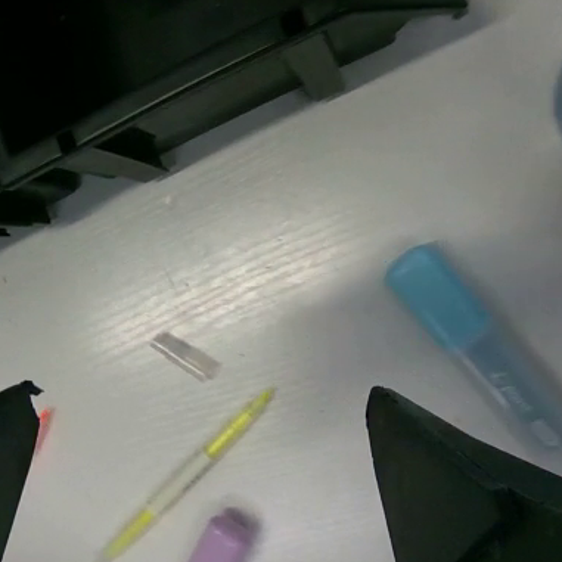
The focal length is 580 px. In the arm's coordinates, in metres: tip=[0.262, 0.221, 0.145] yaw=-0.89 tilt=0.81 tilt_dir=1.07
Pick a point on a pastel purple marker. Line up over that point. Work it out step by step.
Pastel purple marker: at (217, 561)
Where the gripper would land: (315, 334)
Offset right in the picture ≈ -0.043 m
Offset up in the picture ≈ -0.114 m
Picture right, in the arm's axes = (cos(yaw), sin(yaw)) = (cos(-0.89), sin(-0.89)) = (0.629, -0.777)
Picture up, in the arm's axes = (-sin(yaw), cos(yaw)) = (0.777, 0.629)
Move = offset right * picture right + offset up * picture up = -0.043 * (0.629, -0.777) + (-0.114) * (0.777, 0.629) = (-0.116, -0.038) m
Target = tip + move = (0.262, 0.221) + (-0.116, -0.038) = (0.146, 0.183) m
Length of the move = sqrt((-0.116)^2 + (-0.038)^2) = 0.122 m
Lined up to begin with (within 0.02 m)? 0.122 >= 0.02, so no
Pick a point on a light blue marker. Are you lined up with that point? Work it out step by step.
Light blue marker: at (424, 281)
Where the gripper would land: (315, 334)
Offset right in the picture ≈ 0.048 m
Offset up in the picture ≈ 0.027 m
Picture right, in the arm's axes = (cos(yaw), sin(yaw)) = (cos(-0.89), sin(-0.89)) = (0.629, -0.777)
Picture up, in the arm's axes = (-sin(yaw), cos(yaw)) = (0.777, 0.629)
Move = offset right * picture right + offset up * picture up = 0.048 * (0.629, -0.777) + 0.027 * (0.777, 0.629) = (0.051, -0.020) m
Target = tip + move = (0.262, 0.221) + (0.051, -0.020) = (0.313, 0.201) m
Length of the move = sqrt(0.051^2 + (-0.020)^2) = 0.055 m
Lined up (within 0.02 m)? 0.055 >= 0.02, so no
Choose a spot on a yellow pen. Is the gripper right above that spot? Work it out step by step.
Yellow pen: at (201, 462)
Where the gripper would land: (315, 334)
Offset right in the picture ≈ -0.057 m
Offset up in the picture ≈ -0.069 m
Picture right, in the arm's axes = (cos(yaw), sin(yaw)) = (cos(-0.89), sin(-0.89)) = (0.629, -0.777)
Picture up, in the arm's axes = (-sin(yaw), cos(yaw)) = (0.777, 0.629)
Move = offset right * picture right + offset up * picture up = -0.057 * (0.629, -0.777) + (-0.069) * (0.777, 0.629) = (-0.089, 0.001) m
Target = tip + move = (0.262, 0.221) + (-0.089, 0.001) = (0.173, 0.222) m
Length of the move = sqrt((-0.089)^2 + 0.001^2) = 0.089 m
Lined up (within 0.02 m)? 0.089 >= 0.02, so no
